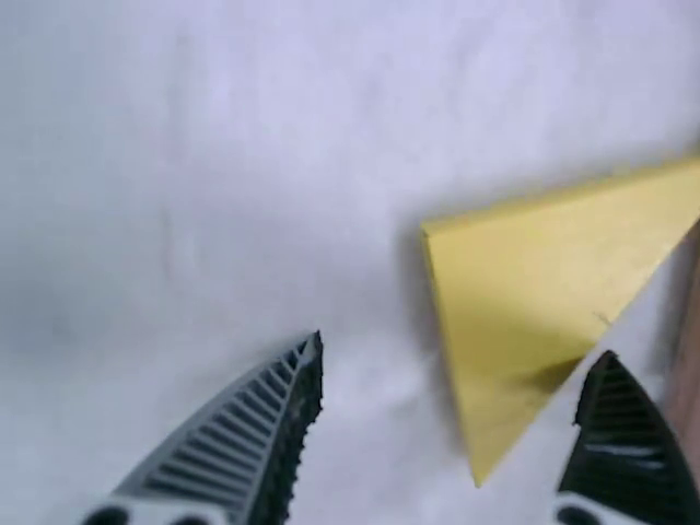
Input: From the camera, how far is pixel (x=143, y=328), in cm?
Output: 12.3cm.
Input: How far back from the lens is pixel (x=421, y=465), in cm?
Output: 13.6cm.
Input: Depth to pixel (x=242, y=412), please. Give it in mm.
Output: 97mm.
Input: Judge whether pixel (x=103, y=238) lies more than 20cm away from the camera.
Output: No.
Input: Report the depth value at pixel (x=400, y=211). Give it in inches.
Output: 4.6in.
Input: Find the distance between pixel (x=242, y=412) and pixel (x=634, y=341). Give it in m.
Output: 0.098m.
